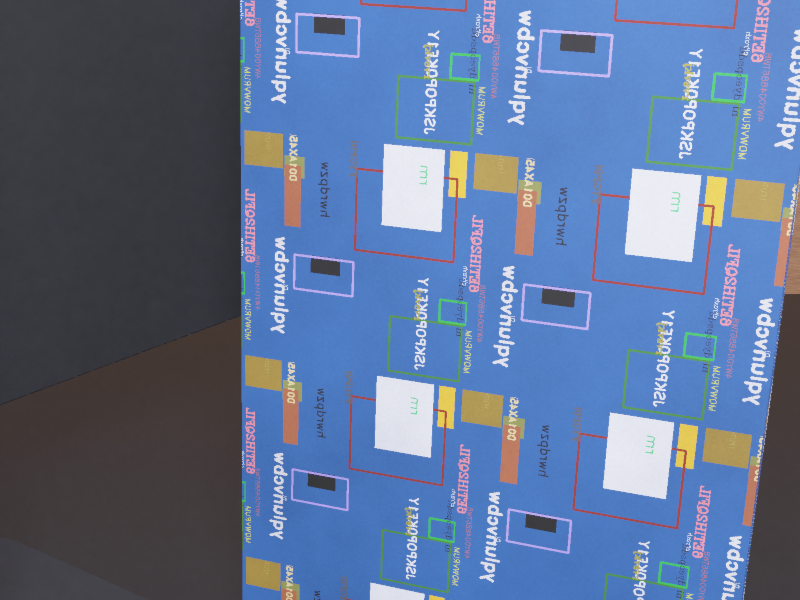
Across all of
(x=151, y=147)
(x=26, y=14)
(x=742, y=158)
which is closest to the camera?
(x=742, y=158)

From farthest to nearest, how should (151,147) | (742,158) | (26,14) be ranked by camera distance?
(151,147), (26,14), (742,158)

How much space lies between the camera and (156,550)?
59.9 centimetres

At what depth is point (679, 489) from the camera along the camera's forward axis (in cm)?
41.7

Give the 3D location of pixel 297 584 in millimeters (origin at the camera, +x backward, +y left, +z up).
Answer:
(-478, 39, -108)

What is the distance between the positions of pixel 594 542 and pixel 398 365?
91 millimetres

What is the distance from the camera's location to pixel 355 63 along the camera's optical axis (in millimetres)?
412

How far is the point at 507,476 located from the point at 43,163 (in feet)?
0.677

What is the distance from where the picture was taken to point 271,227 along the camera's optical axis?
439mm

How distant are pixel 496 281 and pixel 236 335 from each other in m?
0.498

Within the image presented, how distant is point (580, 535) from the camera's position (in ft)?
1.422

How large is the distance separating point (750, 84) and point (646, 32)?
35 millimetres

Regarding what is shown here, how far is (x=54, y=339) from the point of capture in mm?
492

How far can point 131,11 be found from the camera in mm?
491

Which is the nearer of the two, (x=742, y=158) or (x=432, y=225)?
(x=742, y=158)

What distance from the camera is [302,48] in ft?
1.367

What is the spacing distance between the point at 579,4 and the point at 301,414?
0.175 m

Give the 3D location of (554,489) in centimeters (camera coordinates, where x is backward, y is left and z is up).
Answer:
(-43.2, -5.3, -6.5)

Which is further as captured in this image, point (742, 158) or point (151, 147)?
point (151, 147)

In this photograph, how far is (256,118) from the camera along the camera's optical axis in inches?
16.90

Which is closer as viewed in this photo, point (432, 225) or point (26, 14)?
point (432, 225)

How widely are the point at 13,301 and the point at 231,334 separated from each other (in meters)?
0.424

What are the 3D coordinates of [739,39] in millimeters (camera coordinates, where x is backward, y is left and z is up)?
(-371, -100, 77)
